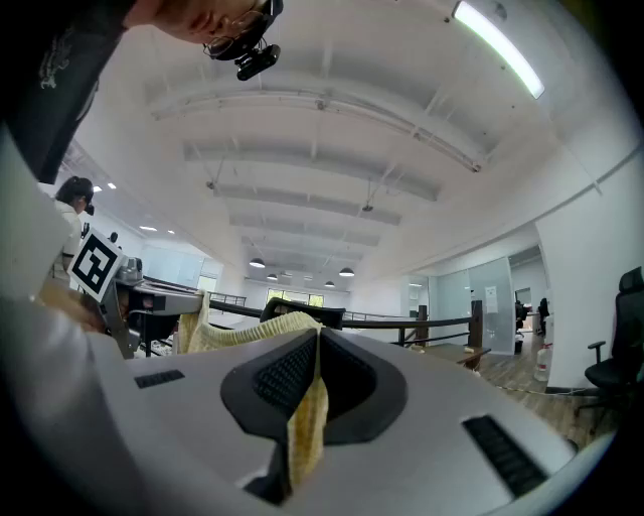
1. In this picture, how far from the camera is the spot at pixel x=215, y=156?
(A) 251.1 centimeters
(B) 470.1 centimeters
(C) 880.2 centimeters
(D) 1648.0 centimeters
(A) 251.1 centimeters
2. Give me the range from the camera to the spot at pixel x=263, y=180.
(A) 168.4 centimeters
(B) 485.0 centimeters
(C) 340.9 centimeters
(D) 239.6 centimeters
(C) 340.9 centimeters
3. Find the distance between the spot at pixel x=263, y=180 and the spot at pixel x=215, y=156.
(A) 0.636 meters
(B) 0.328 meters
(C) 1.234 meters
(C) 1.234 meters
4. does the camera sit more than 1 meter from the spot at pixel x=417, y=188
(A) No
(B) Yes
(B) Yes
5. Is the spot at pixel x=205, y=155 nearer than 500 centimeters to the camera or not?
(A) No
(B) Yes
(B) Yes
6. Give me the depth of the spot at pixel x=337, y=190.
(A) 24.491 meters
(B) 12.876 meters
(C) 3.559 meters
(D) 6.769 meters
(C) 3.559 meters
